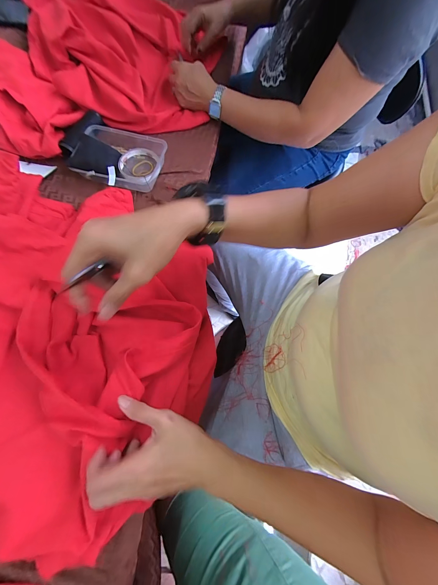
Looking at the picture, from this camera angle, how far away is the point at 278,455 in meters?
0.429

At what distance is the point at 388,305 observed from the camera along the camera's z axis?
22.7 cm

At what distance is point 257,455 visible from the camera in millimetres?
438

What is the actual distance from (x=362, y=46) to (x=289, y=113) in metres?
0.138

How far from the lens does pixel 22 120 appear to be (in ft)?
1.534

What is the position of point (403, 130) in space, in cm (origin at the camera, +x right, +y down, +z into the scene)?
(103.1, -90.4, 132.1)

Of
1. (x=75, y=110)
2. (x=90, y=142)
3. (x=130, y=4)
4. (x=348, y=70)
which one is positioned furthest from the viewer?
(x=130, y=4)

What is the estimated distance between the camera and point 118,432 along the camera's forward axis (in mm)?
292

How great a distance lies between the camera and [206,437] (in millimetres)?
277

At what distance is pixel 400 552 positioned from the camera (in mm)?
223

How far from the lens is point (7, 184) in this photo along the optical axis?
36.8cm

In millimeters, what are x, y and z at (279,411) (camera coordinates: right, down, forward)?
(107, 211, 424)

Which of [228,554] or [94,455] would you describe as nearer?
[94,455]

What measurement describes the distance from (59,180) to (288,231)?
0.482 m

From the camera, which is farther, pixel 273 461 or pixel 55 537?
pixel 273 461

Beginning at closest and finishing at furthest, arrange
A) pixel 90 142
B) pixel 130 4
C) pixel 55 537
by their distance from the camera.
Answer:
pixel 55 537 → pixel 90 142 → pixel 130 4

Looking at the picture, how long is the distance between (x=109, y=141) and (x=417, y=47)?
22.85 inches

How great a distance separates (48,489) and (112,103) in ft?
2.209

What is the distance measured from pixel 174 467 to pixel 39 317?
0.856 ft

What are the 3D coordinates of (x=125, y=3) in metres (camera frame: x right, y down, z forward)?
(-0.234, -0.723, 0.577)

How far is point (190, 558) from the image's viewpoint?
0.460m

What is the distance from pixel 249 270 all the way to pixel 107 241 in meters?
0.391

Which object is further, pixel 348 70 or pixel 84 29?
pixel 84 29
